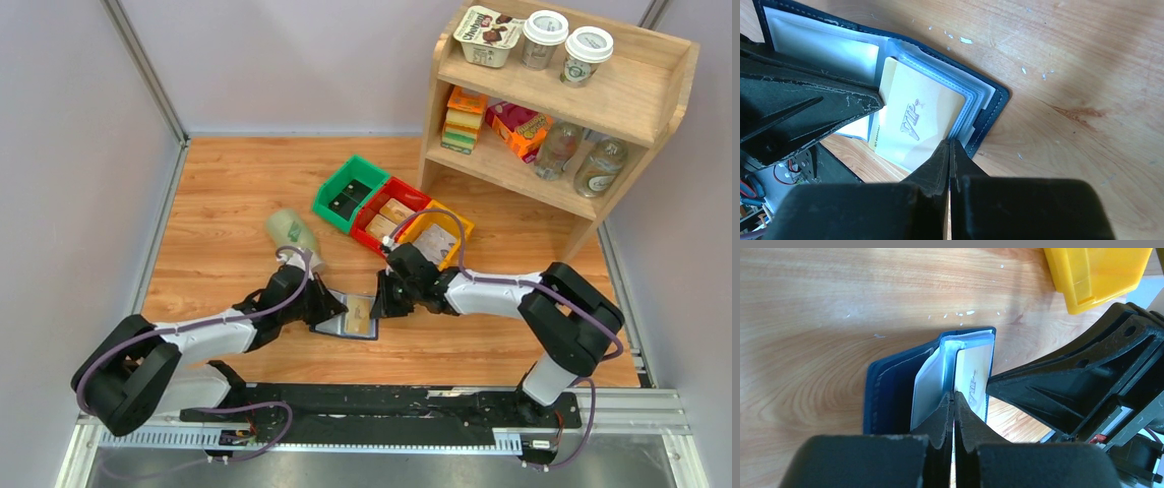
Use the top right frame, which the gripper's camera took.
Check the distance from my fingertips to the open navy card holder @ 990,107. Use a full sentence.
The distance separating the open navy card holder @ 990,107 from the fingertips is 0.044 m.

